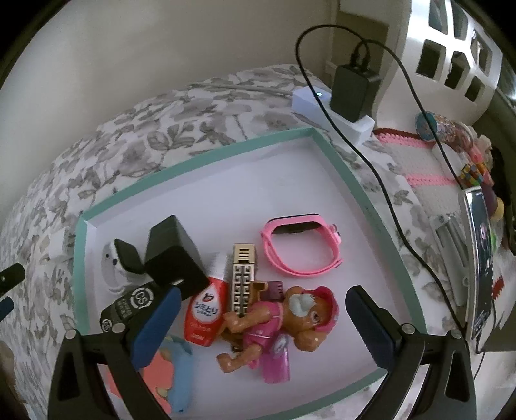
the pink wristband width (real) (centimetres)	6.1
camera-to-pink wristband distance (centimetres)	15.1
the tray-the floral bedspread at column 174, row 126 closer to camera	tray
